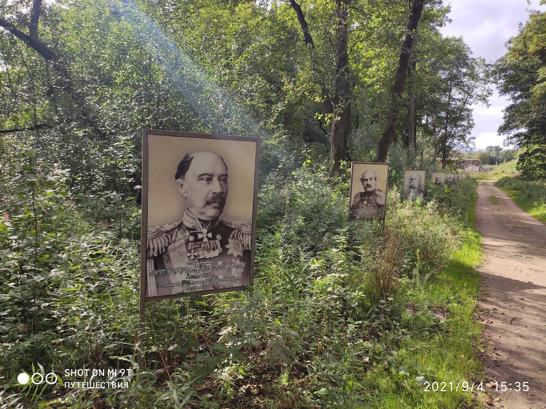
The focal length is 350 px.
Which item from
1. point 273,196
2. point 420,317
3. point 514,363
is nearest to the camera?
point 514,363

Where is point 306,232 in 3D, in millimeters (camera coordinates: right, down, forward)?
(627, 526, 6398)

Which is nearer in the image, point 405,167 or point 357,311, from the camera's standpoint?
point 357,311

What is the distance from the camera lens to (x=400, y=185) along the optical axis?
47.0 ft

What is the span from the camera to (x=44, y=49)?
9281 millimetres

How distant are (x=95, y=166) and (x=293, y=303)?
563 centimetres

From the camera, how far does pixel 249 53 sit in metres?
10.6

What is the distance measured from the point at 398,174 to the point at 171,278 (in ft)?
50.4

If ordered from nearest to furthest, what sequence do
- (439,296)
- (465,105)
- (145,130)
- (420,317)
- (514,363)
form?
(145,130)
(514,363)
(420,317)
(439,296)
(465,105)

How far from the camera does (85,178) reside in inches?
277

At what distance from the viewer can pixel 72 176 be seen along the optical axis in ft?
23.2

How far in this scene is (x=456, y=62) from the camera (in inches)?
1395

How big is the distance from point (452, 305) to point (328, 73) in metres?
9.41

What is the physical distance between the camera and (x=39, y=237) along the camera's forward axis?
148 inches

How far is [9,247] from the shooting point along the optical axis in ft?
12.4

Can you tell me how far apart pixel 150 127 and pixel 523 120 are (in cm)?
3074

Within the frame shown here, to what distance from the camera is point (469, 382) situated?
3518mm

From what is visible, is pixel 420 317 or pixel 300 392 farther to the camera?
pixel 420 317

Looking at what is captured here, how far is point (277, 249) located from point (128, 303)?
1.71 m

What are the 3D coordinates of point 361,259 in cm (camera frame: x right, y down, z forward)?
(150, 93, 588)

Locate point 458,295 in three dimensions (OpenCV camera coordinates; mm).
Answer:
(3019, 1478, 5637)

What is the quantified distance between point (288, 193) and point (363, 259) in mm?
2120

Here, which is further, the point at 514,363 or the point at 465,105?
the point at 465,105
